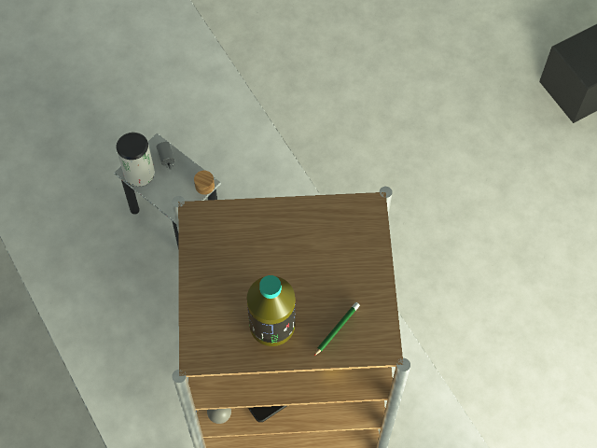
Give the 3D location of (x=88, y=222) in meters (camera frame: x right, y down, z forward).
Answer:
(-0.481, -0.003, 2.468)

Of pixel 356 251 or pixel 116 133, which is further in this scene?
pixel 116 133

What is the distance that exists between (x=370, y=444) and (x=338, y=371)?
33.9cm

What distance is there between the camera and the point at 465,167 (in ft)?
11.67

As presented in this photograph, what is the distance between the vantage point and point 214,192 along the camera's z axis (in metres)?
2.35

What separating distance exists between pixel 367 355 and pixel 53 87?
4.396 feet

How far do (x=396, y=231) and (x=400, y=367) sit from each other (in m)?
1.85

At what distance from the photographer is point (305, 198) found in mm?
1743

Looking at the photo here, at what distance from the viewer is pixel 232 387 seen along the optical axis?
1770mm

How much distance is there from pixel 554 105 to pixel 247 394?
2.23 meters

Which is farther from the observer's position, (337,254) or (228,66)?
(228,66)

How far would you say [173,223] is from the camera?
2.30m

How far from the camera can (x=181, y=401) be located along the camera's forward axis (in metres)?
1.69

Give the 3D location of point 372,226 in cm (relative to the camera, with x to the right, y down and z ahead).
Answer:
(11.8, 0.4, 172.0)

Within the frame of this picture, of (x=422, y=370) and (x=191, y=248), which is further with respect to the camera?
(x=422, y=370)

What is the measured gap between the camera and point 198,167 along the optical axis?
2.34 metres

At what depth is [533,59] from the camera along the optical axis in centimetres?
375.4

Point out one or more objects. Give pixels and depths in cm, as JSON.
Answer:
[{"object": "pen", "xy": [337, 328], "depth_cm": 163.3}, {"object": "bottle", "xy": [271, 310], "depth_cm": 152.7}]
